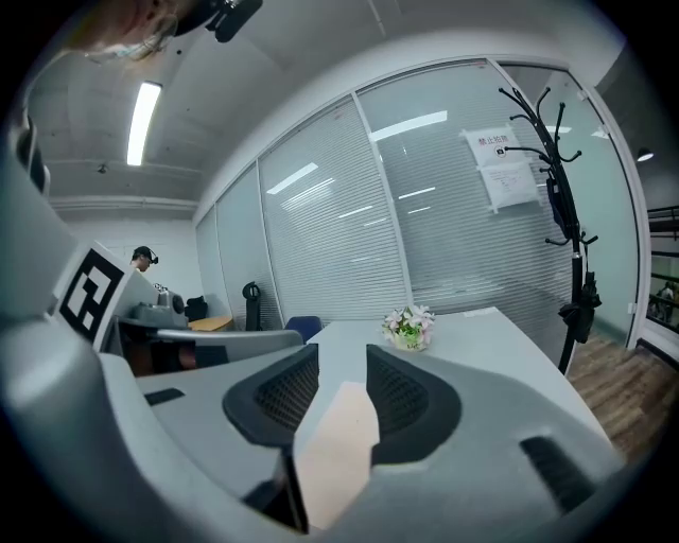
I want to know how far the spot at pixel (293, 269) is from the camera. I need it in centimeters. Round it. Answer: Estimated at 123 centimeters.
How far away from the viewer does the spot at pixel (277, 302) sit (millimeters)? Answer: Estimated at 1343 millimeters.
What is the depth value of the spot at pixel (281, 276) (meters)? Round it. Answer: Estimated at 1.30 meters.
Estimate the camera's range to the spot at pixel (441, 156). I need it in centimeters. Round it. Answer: About 68 centimeters from the camera.
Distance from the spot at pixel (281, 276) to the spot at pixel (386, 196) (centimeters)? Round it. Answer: Best guess: 101 centimeters.
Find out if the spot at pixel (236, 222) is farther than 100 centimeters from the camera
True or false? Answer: True.
